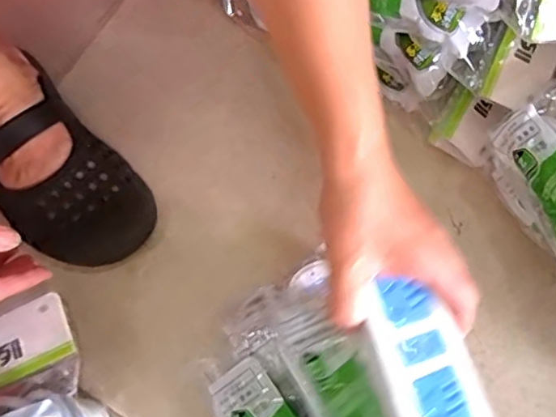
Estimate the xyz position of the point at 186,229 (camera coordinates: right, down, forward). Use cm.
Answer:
(-7.6, 1.8, 54.8)

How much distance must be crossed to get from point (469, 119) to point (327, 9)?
24.5 cm

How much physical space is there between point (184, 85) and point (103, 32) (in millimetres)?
98

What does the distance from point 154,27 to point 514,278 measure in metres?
0.424

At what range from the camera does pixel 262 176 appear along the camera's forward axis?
546mm

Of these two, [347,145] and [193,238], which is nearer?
[347,145]

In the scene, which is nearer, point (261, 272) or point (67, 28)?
point (261, 272)

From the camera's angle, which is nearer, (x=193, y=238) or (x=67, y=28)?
(x=193, y=238)

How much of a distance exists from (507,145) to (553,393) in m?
0.214

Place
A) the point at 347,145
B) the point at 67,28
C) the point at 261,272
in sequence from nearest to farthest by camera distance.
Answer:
the point at 347,145, the point at 261,272, the point at 67,28

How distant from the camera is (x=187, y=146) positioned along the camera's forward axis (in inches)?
22.56

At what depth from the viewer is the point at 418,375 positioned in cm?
32.7

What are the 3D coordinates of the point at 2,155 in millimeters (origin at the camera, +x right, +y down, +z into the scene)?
(-223, -46, 552)

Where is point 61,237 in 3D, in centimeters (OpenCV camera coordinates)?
(-17.9, 2.4, 55.8)

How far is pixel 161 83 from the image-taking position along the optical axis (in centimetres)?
59.4

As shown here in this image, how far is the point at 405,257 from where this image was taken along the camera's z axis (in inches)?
12.68

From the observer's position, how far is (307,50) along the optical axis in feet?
1.004

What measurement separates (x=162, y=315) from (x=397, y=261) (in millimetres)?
279

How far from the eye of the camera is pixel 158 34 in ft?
1.987

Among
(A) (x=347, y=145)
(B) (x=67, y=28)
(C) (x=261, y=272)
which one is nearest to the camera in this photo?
(A) (x=347, y=145)

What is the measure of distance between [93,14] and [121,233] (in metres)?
0.229

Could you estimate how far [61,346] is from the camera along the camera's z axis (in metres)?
0.500

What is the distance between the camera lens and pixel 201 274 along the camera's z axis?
53.5 centimetres
